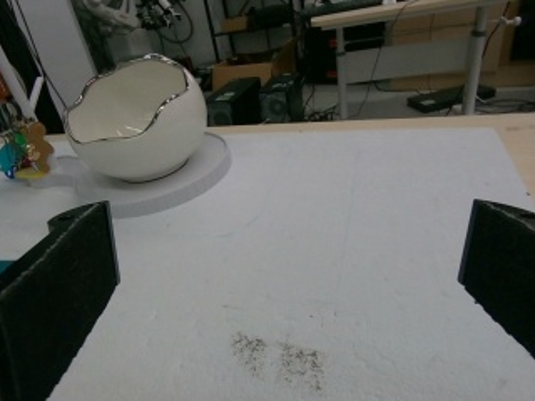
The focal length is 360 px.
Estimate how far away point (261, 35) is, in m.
3.037
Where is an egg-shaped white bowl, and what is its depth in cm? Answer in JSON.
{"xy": [137, 114], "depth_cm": 39.7}
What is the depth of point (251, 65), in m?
2.463
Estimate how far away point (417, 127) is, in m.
0.384
